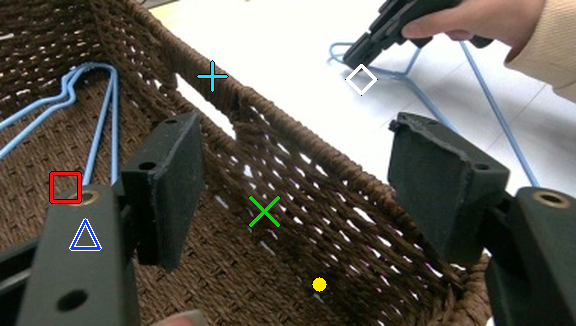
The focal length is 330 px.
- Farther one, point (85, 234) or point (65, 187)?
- point (65, 187)
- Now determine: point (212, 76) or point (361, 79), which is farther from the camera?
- point (361, 79)
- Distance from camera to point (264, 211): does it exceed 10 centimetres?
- yes
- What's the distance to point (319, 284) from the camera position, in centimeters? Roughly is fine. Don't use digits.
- twenty-two centimetres
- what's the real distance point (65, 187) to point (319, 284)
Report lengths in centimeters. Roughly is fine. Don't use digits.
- twenty-one centimetres
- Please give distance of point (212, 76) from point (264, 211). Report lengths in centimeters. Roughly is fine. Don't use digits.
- nine centimetres
